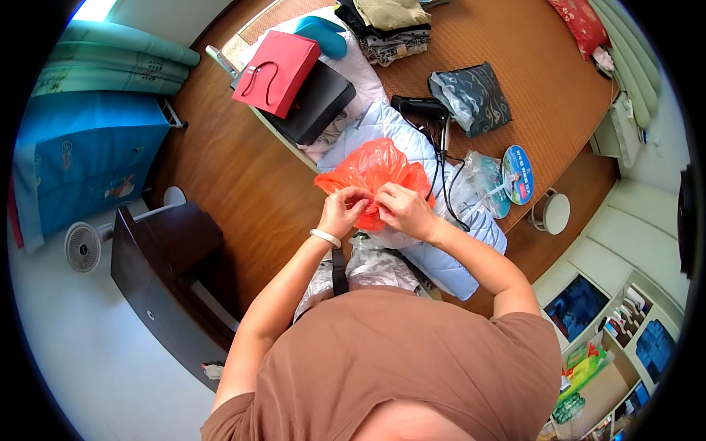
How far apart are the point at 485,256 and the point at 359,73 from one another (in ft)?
2.167

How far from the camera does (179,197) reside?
4.461 ft

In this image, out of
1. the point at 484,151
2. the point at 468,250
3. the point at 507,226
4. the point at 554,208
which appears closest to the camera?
the point at 468,250

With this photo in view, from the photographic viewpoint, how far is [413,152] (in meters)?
0.610

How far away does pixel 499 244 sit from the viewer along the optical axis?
26.56 inches

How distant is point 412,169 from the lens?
57.1 cm

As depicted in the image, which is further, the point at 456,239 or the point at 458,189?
the point at 458,189

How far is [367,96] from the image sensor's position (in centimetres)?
65.9

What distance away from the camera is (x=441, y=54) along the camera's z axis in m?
0.616

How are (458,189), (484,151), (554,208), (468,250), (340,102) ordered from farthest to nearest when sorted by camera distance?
(554,208) → (484,151) → (458,189) → (340,102) → (468,250)

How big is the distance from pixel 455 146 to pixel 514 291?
58.9 centimetres

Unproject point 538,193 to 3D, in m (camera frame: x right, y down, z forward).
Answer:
(0.800, -0.122, 0.721)

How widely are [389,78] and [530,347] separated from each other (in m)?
0.817

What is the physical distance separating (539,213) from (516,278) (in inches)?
45.44

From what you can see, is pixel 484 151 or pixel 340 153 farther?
pixel 484 151

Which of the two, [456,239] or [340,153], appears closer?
[456,239]

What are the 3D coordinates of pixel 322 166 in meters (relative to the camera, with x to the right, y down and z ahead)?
(-0.094, -0.168, 0.669)

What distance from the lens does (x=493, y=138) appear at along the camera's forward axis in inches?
27.12

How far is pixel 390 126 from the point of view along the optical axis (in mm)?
613

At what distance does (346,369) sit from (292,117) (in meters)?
0.566

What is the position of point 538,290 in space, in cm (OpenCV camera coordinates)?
(132.1, 49.0, 114.4)

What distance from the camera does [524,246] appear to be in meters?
1.062

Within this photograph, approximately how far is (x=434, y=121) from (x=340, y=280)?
60.3cm
